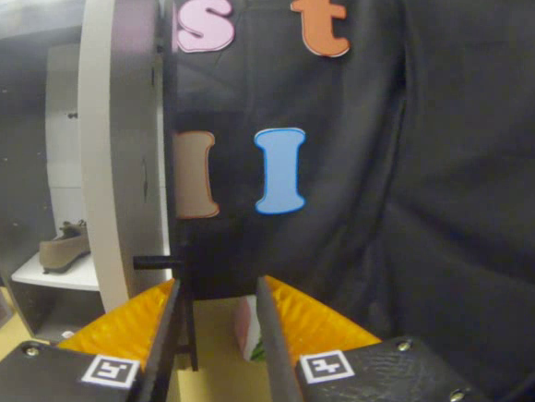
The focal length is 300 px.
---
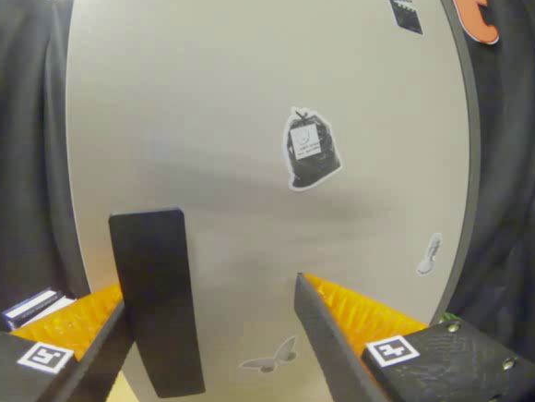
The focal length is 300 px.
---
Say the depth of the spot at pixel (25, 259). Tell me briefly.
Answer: I'd estimate 64.4 cm.
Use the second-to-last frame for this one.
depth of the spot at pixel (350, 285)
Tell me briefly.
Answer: Its depth is about 110.1 cm.
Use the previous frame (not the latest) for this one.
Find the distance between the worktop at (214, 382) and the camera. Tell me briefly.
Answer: I'd estimate 59.2 cm.
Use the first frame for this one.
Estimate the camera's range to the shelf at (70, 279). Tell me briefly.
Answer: 48.3 cm or so.
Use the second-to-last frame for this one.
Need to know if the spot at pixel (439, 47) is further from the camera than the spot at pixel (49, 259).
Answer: Yep
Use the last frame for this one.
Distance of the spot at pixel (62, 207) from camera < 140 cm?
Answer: Yep
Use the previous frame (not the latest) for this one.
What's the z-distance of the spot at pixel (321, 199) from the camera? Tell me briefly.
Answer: 94.8 cm from the camera.
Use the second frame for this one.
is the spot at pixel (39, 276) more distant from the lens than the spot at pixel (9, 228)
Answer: Yep
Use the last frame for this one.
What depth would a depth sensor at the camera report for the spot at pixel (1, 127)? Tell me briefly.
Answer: The camera is 54.1 cm from the spot at pixel (1, 127).
